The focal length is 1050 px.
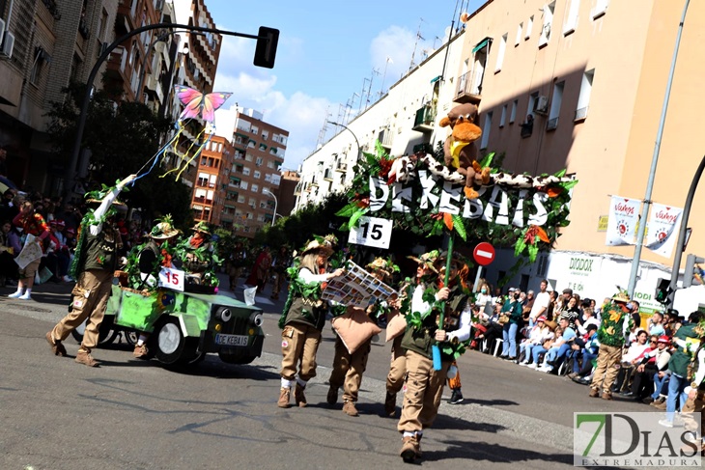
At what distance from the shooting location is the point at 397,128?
70.9 metres

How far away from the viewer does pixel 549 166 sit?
36.5 meters

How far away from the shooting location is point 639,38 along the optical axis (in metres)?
31.0

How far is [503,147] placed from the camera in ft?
142

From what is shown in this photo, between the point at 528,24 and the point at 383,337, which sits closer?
the point at 383,337

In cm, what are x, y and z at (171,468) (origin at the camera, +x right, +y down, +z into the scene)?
(-125, 161, 724)

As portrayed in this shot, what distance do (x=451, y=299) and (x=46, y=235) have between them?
11.8m

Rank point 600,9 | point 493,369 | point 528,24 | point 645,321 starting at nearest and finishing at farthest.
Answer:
point 493,369 → point 645,321 → point 600,9 → point 528,24

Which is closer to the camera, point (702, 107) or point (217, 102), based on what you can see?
point (217, 102)

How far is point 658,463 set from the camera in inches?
449

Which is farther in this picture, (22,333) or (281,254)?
(281,254)

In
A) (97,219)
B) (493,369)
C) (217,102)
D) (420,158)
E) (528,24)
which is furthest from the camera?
(528,24)

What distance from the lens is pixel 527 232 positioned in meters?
10.2

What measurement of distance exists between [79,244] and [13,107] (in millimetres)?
20802

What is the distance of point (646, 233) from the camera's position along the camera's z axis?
90.9 feet

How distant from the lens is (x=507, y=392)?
17.2m

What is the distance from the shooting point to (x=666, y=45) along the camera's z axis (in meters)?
30.7

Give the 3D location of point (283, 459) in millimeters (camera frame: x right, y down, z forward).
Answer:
(-538, 1753, 8172)

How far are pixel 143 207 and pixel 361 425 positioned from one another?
4207cm

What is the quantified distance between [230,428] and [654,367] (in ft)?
43.4

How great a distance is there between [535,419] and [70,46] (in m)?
27.7

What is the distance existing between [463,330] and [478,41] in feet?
141

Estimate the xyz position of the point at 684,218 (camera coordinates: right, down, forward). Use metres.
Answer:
(7.60, -0.38, 24.03)
